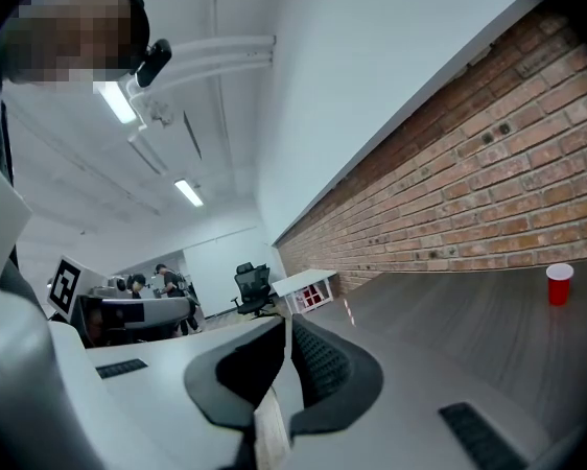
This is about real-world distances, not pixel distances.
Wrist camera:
direct distance pixel (200, 247)–pixel (354, 165) = 464 cm
pixel (221, 266) range from camera = 428 cm
camera range to pixel (241, 123) = 214 cm
pixel (170, 234) depth = 407 cm
pixel (148, 234) z distance from camera = 388 cm
direct distance pixel (148, 234)–pixel (241, 123) = 441 cm
pixel (265, 296) depth from viewpoint = 307 cm
